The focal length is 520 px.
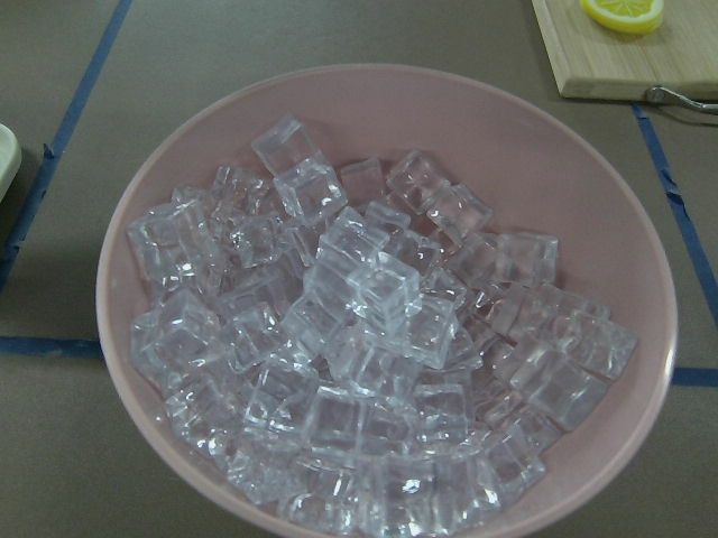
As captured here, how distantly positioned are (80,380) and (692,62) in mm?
462

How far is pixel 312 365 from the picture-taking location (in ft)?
0.677

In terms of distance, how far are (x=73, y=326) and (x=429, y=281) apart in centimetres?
18.4

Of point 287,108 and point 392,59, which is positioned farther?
point 392,59

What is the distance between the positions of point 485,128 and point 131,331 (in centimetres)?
17.7

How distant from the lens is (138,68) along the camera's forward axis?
0.379m

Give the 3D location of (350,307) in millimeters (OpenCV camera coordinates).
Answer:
(-4, 15, 213)

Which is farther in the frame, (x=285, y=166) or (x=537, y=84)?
(x=537, y=84)

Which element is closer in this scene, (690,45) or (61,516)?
(61,516)

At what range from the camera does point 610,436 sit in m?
0.164

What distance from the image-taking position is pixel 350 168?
25.9cm

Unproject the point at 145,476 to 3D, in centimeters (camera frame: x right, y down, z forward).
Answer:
(-9.6, 9.2, 23.4)

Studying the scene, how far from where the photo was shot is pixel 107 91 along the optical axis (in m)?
0.365

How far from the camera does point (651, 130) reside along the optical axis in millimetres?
373

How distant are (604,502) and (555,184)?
0.147m

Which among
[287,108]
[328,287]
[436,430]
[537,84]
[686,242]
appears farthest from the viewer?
[537,84]

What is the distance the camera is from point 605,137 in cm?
36.6

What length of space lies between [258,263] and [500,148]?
0.412 feet

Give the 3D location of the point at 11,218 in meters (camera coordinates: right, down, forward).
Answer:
(-0.203, -0.032, 0.304)

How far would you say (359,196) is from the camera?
25.8cm

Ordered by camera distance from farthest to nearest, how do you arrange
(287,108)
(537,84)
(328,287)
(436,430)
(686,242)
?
(537,84), (686,242), (287,108), (328,287), (436,430)

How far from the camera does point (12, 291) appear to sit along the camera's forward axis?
279 millimetres

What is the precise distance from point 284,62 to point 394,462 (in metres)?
0.315
